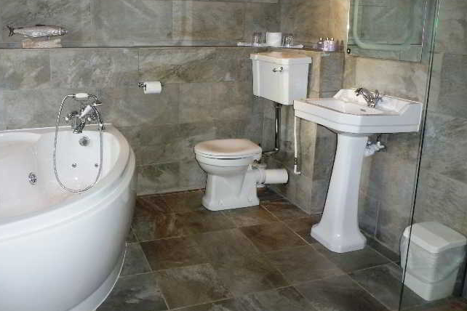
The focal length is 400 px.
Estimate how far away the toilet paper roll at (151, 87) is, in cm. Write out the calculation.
Opposite edges: (140, 86), (162, 85)
Real size ≈ 15.2 cm
Size in the image = √((162 - 140)² + (86 - 85)²) = 22 px
Depth = focal length · real size / size in the image = 400 · 15.2 / 22 = 276.4 cm
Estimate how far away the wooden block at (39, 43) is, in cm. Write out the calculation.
Opposite edges: (21, 44), (61, 42)
Real size ≈ 27.1 cm
Size in the image = √((61 - 21)² + (44 - 42)²) = 40 px
Depth = focal length · real size / size in the image = 400 · 27.1 / 40 = 271.0 cm
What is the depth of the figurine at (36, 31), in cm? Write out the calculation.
Opposite edges: (8, 33), (66, 30)
Real size ≈ 38.7 cm
Size in the image = √((66 - 8)² + (33 - 30)²) = 58 px
Depth = focal length · real size / size in the image = 400 · 38.7 / 58 = 266.9 cm
